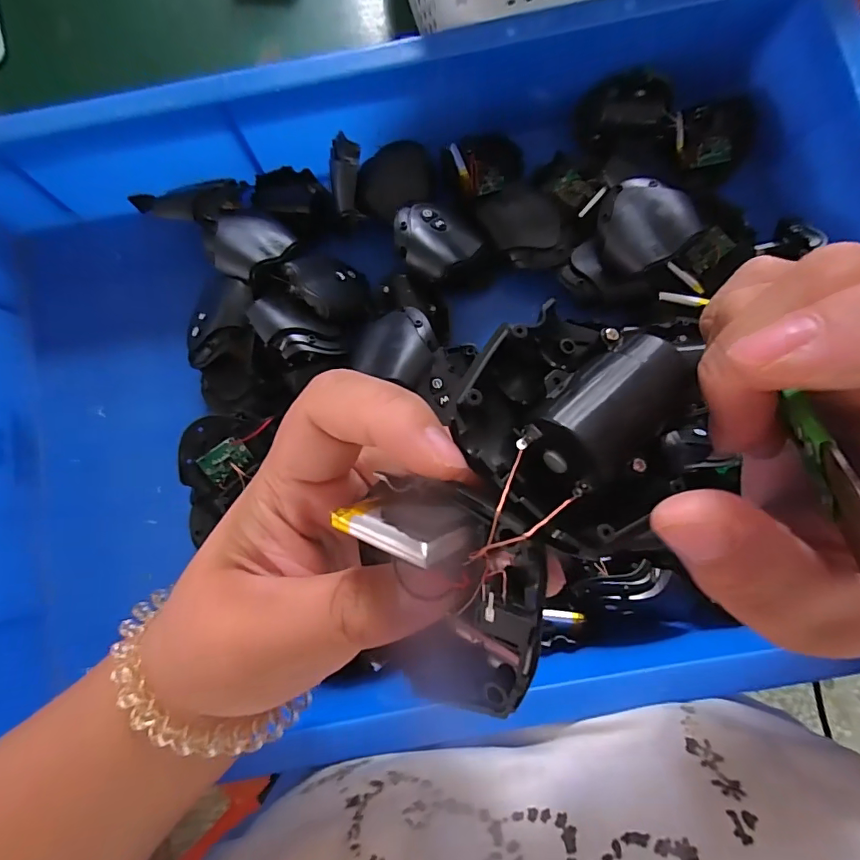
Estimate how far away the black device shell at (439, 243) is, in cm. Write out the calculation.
Edge pixels: (394, 242), (484, 242)
Real span ≈ 5.8 cm
Span in pixels = 484 − 394 = 90 px
Focal length ≈ 490 px
Distance = focal length × real span / span in pixels = 490 × 5.8 / 90 = 31.6 cm
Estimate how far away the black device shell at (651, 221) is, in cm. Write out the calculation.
Edge pixels: (602, 261), (684, 192)
Real span ≈ 6.5 cm
Span in pixels = √((684 − 602)² + (261 − 192)²) = 107 px
Distance = focal length × real span / span in pixels = 490 × 6.5 / 107 = 29.8 cm
